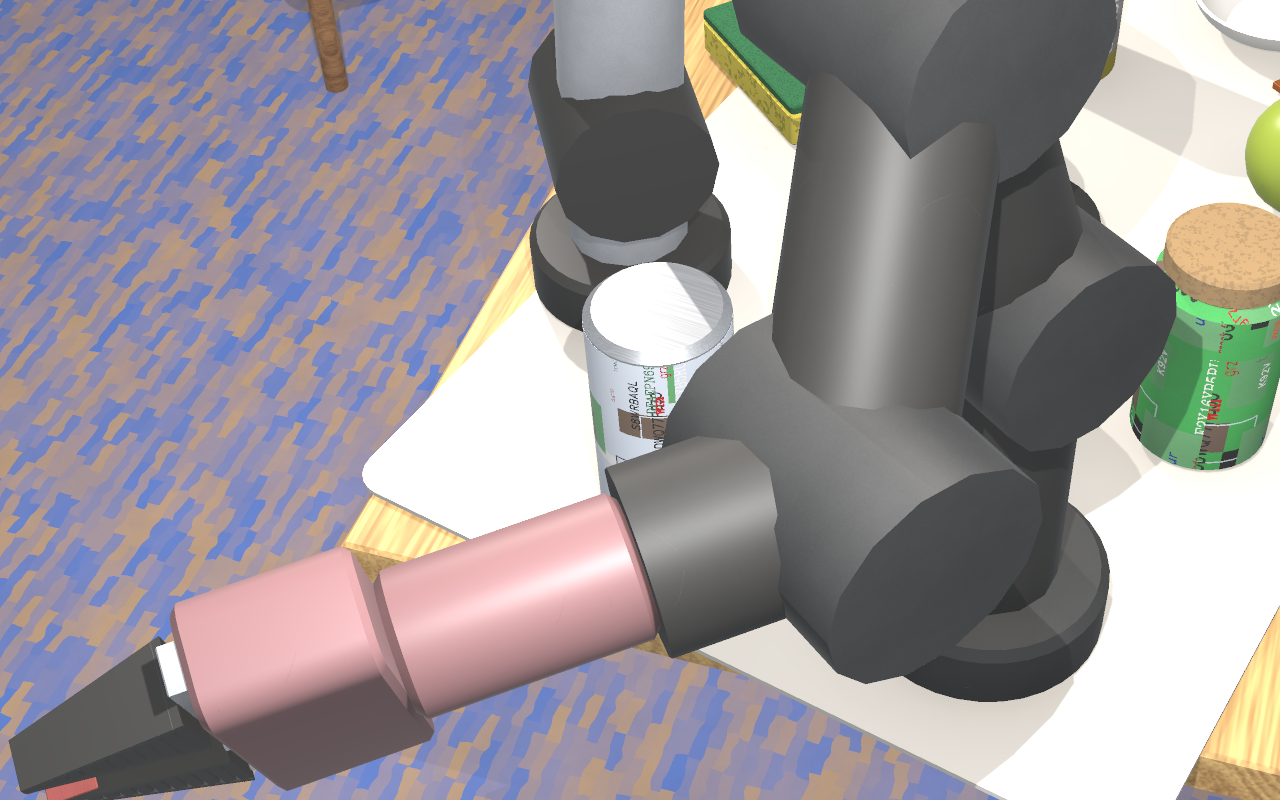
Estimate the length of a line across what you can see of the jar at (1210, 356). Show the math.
True span ~ 12.7 cm
Opposite edges: (1191, 468), (1238, 203)
Span in pixels = sqrt((1238 - 1191)**2 + (468 - 203)**2) = 269 px
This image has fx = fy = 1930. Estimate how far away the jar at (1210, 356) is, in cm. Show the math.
Depth = focal length * true span / span in pixels = 1930 * 12.7 / 269 = 91.1 cm
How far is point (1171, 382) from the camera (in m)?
0.883
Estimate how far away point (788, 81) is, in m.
1.107
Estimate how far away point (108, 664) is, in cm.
175.4
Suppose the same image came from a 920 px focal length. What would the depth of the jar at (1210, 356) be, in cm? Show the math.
Depth = focal length * true span / span in pixels = 920 * 12.7 / 269 = 43.4 cm
